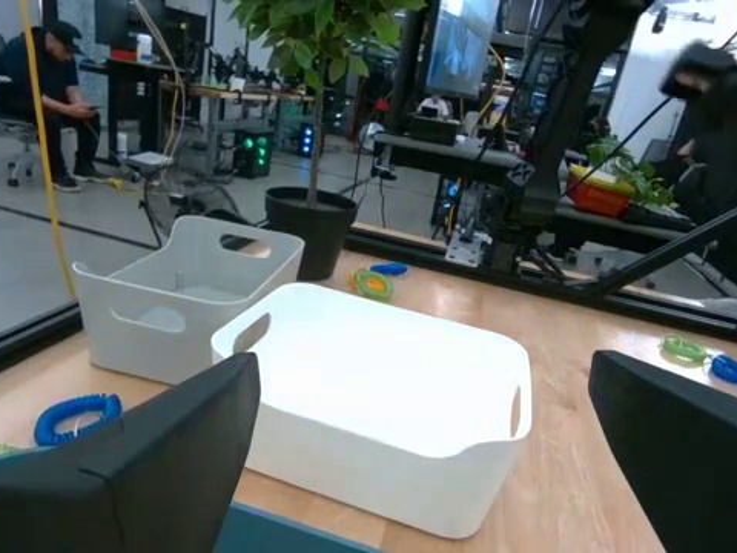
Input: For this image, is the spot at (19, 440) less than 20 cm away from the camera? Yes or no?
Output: no
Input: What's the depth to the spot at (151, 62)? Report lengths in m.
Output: ~3.369 m
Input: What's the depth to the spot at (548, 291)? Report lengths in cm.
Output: ~71.1 cm
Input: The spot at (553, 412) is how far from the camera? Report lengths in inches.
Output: ~16.9 in
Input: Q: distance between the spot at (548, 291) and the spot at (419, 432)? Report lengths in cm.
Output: ~42.1 cm
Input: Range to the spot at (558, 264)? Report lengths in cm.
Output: ~78.2 cm
